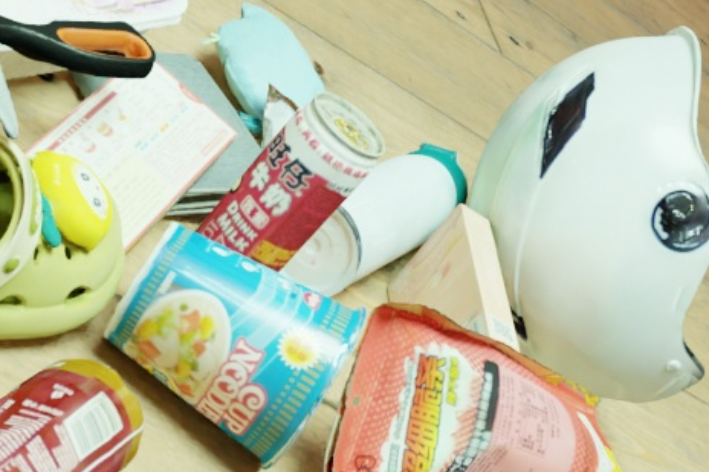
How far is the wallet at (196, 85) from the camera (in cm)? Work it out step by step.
Edges: (97, 77), (198, 218)
Physical span across the view ~ 11.1 cm
Span in pixels = sqrt((198 - 97)**2 + (218 - 77)**2) = 173 px
Focal length ~ 1400 px
Distance from the camera = focal length * physical span / span in pixels = 1400 * 11.1 / 173 = 89.8 cm
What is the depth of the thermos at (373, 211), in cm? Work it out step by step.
Edges: (313, 289), (452, 151)
Physical span across the view ~ 13.4 cm
Span in pixels = sqrt((452 - 313)**2 + (289 - 151)**2) = 196 px
Distance from the camera = focal length * physical span / span in pixels = 1400 * 13.4 / 196 = 95.7 cm
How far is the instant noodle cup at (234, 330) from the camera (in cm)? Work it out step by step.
Edges: (136, 274), (325, 396)
Physical span across the view ~ 11.5 cm
Span in pixels = sqrt((325 - 136)**2 + (396 - 274)**2) = 225 px
Distance from the camera = focal length * physical span / span in pixels = 1400 * 11.5 / 225 = 71.6 cm
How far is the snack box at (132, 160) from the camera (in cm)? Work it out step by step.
Edges: (237, 133), (122, 248)
Physical span across the view ~ 9.2 cm
Span in pixels = sqrt((237 - 122)**2 + (248 - 133)**2) = 163 px
Distance from the camera = focal length * physical span / span in pixels = 1400 * 9.2 / 163 = 79.0 cm
